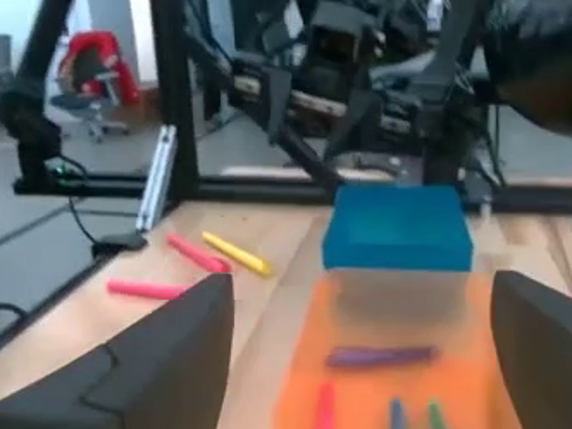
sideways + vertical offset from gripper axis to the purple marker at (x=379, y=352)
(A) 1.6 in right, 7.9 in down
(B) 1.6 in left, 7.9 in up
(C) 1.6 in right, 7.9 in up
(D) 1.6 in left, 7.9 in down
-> A
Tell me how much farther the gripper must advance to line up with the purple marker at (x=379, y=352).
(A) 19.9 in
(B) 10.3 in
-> B
